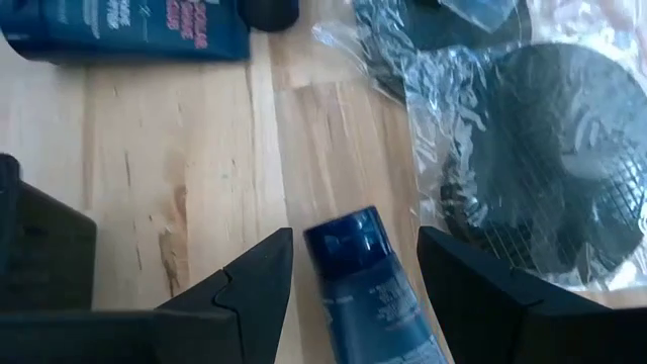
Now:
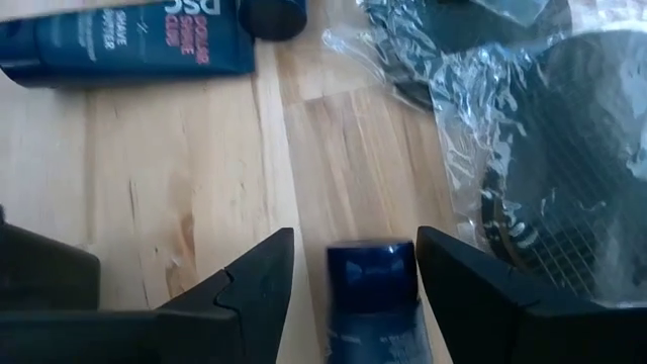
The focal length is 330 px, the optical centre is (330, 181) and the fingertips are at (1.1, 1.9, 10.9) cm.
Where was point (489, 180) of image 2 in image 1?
[449, 164]
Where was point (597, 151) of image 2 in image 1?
[539, 144]
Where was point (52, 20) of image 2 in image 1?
out of view
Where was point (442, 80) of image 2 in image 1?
[415, 75]
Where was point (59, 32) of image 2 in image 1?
[65, 9]
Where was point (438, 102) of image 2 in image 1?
[410, 94]
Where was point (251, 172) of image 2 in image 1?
[242, 150]
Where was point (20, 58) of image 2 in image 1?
[25, 31]
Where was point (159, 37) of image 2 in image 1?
[160, 21]
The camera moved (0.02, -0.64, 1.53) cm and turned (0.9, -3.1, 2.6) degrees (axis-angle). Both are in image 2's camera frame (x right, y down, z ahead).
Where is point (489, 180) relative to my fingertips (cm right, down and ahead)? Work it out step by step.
In image 1: (449, 164)
Lens distortion: small, but the point shifts too little to triangulate reliably
Estimated depth ≈ 11.5 cm
Right of the camera = (x - centre x) · depth / focal length = (489 - 330) · 11.5 / 330 = 5.5 cm
Down from the camera = (y - centre y) · depth / focal length = (180 - 181) · 11.5 / 330 = 0.0 cm
From the fingertips = (right, down, depth) - fingertips = (5.5, 0.0, 11.5) - (1.1, 1.9, 10.9) = (4.4, -1.9, 0.6) cm
Is that point where the fingertips would close? maybe
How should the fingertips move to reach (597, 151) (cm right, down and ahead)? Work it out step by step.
In image 1: (539, 144)
Lens distortion: small
With the camera's turn undone = (539, 144) rotated by (-0.9, 3.1, -2.6) degrees = (563, 138)
Shift in x = 563 - 597 = -34 px
Pixels from centre = 563 - 330 = 233 px
Depth = (focal length · move right - pixels from centre · move ahead) / shift = (330 · 0.02 - 233 · 1.53) / (-34) = (6.6 - 356.49) / (-34) = -349.89 / (-34) = 10.3 cm
Right of the camera ≈ 8.5 cm
Down from the camera ≈ -1.0 cm
From the fingertips = (right, down, depth) - fingertips = (8.5, -1.0, 10.3) - (1.1, 1.9, 10.9) = (7.4, -2.9, -0.6) cm
Is that point where the fingertips would close? no
